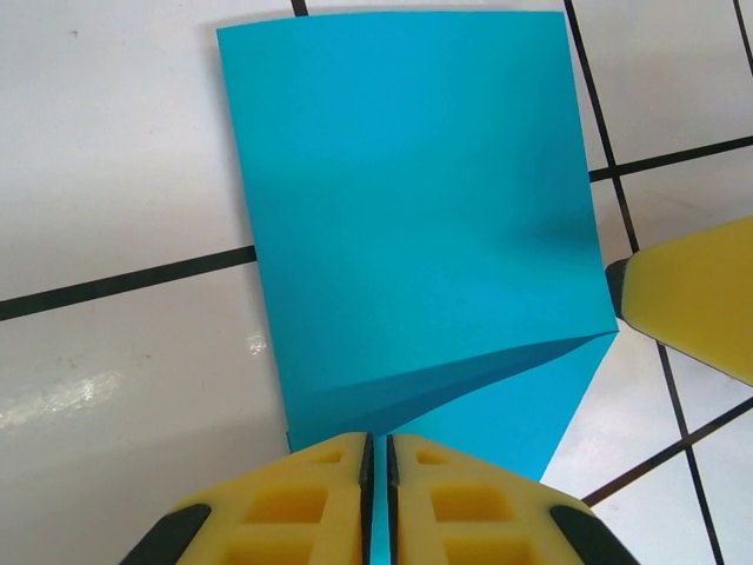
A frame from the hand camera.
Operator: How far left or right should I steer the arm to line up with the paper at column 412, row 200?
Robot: About 0.3 inches right.
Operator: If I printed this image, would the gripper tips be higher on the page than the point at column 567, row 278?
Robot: No.
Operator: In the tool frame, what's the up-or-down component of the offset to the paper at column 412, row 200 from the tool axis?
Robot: Approximately 1.5 inches up.
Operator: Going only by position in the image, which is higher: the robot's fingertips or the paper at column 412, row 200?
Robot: The paper at column 412, row 200 is higher in the image.
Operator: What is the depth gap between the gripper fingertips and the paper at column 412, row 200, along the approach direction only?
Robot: 1.9 inches.
